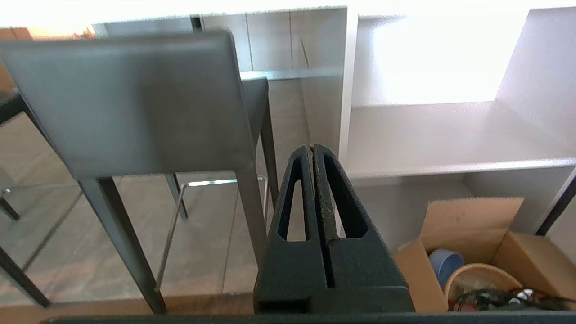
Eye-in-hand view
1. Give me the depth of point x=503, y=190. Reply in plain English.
Maybe 86.5 cm.
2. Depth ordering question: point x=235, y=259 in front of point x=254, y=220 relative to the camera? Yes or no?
no
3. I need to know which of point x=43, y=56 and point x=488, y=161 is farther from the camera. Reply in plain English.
Point x=488, y=161 is the farther one.
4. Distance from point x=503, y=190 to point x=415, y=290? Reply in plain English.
They're about 45.5 cm apart.
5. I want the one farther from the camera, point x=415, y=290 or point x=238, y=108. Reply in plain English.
Point x=415, y=290 is further.
